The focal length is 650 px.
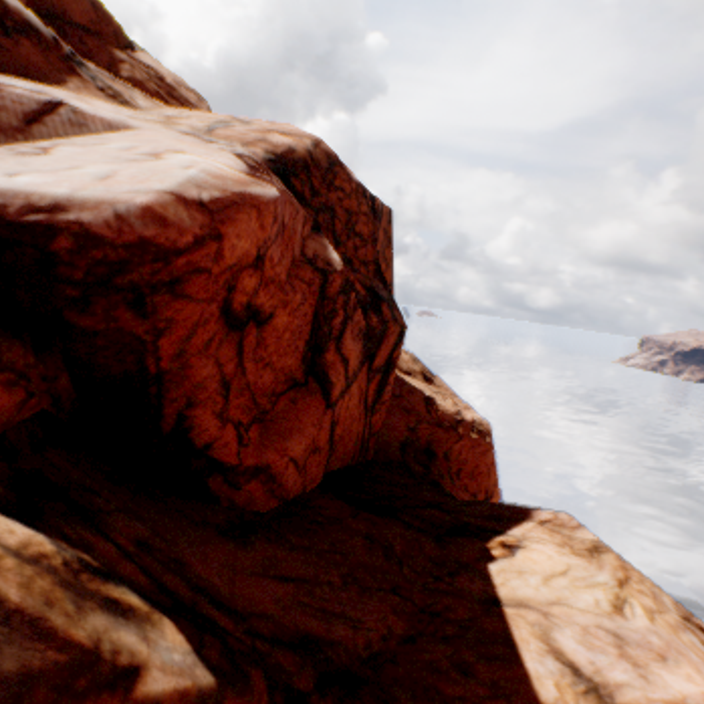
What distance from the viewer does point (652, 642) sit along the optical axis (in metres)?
9.76

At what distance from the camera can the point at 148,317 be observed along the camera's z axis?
907cm

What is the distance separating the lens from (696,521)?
2767 inches

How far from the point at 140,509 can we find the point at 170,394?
1.86m

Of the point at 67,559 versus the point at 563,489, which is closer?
the point at 67,559

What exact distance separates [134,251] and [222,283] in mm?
1627

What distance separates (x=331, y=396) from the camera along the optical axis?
13.6m

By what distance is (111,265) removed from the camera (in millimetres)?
8656

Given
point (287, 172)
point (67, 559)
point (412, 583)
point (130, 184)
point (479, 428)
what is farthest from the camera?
point (479, 428)

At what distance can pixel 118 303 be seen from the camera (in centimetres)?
889

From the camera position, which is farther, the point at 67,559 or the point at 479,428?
the point at 479,428

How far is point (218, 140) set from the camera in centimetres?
1524

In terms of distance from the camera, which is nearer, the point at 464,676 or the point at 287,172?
the point at 464,676

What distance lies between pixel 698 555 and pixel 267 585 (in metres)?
62.0

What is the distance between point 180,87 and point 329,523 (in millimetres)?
24771

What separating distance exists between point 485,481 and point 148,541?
55.4 ft

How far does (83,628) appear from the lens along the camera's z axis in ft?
19.2

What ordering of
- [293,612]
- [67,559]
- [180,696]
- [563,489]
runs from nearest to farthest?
1. [180,696]
2. [67,559]
3. [293,612]
4. [563,489]

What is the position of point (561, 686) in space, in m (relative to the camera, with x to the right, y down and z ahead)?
(2.85, 4.63, 8.84)

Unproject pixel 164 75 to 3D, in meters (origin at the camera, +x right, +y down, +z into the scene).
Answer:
(-8.51, -12.19, 29.38)

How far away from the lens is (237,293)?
10398 mm

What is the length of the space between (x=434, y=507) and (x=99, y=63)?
21870 mm

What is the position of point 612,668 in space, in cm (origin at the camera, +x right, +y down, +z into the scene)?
(365, 452, 922)
